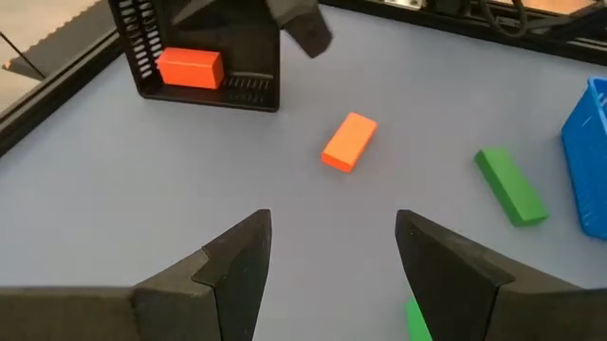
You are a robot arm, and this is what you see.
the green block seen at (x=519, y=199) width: 30 mm
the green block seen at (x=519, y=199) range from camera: 260 mm
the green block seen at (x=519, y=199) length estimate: 77 mm
